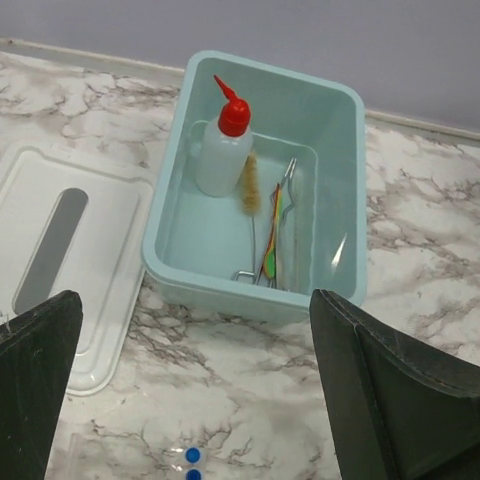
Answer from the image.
The left/right displacement of the bottle at pixel (228,137) relative to the tool tip is 21 mm right.
For the fingertips to be even with the bottle at pixel (228,137), the arm must advance 331 mm.
